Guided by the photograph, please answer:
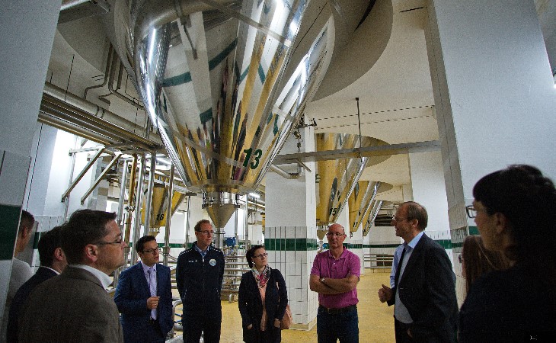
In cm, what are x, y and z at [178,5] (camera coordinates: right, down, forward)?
(-34, -57, 110)

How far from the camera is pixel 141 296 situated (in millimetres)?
2025

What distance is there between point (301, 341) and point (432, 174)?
370 cm

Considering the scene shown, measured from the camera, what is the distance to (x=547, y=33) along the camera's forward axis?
212 cm

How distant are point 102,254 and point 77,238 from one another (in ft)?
0.29

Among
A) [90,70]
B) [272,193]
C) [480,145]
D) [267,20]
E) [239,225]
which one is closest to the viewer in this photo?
[267,20]

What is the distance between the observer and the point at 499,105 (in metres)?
1.63

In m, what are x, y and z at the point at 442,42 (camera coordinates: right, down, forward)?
(0.92, -0.72, 1.79)

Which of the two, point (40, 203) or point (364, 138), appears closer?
point (40, 203)

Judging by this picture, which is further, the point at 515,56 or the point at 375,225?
the point at 375,225

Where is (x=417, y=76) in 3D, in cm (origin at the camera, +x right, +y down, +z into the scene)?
(141, -95, 323)

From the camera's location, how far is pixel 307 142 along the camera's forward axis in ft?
14.9

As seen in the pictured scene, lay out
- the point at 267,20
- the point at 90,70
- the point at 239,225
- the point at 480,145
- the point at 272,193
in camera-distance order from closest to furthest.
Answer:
1. the point at 267,20
2. the point at 480,145
3. the point at 90,70
4. the point at 272,193
5. the point at 239,225

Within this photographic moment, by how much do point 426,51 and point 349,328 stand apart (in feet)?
7.63

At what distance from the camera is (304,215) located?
4488 mm

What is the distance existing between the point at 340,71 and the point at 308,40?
6.78 feet

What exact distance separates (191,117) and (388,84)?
2703mm

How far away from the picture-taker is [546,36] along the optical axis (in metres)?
2.12

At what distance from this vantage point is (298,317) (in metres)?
4.20

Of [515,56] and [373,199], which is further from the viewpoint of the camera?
[373,199]

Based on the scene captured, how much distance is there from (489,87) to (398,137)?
358cm

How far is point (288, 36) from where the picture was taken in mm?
1246

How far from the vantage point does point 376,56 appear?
2.89 meters
